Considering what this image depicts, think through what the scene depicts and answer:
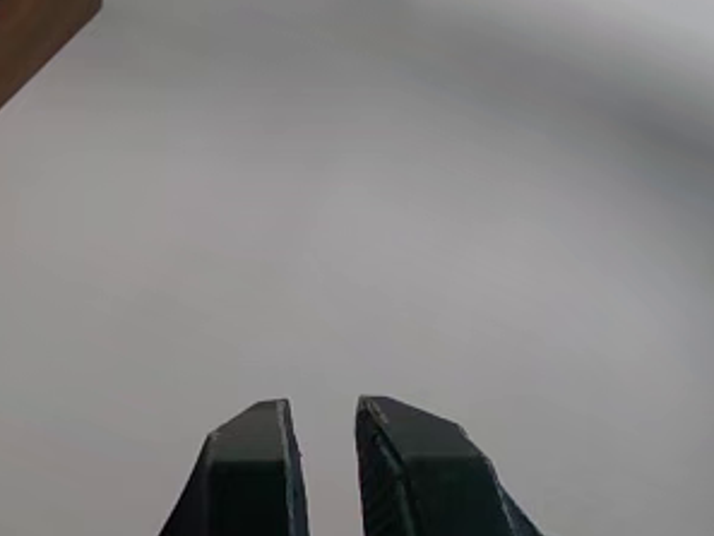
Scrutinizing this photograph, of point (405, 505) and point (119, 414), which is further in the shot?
point (119, 414)

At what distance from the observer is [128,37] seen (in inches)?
10.82

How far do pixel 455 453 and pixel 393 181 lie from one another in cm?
15.7

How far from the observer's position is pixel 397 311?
0.20 m

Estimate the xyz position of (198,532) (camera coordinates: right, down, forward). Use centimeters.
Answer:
(-1.2, 2.1, 7.1)

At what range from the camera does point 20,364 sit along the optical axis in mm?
167

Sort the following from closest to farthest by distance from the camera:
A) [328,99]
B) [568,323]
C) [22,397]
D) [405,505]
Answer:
[405,505] → [22,397] → [568,323] → [328,99]

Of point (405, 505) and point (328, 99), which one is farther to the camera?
point (328, 99)

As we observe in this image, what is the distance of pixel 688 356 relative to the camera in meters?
0.20

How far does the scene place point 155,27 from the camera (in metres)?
0.28

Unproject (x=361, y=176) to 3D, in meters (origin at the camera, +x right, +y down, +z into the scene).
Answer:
(0.001, -0.022, 0.235)

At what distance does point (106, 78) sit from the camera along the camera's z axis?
255mm

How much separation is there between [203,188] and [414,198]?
0.05 m

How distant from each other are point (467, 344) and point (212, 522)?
0.12m

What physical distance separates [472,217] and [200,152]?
6.7 cm

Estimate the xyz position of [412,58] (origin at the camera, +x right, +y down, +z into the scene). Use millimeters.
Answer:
(15, -62, 292)

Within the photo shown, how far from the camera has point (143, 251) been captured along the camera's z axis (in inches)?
7.82

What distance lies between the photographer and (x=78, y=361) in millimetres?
170

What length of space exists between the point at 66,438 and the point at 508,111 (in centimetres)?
16.6

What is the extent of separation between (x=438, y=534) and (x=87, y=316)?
12.2 centimetres

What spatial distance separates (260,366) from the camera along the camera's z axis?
6.97 inches

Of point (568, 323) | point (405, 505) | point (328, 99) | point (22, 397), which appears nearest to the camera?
point (405, 505)
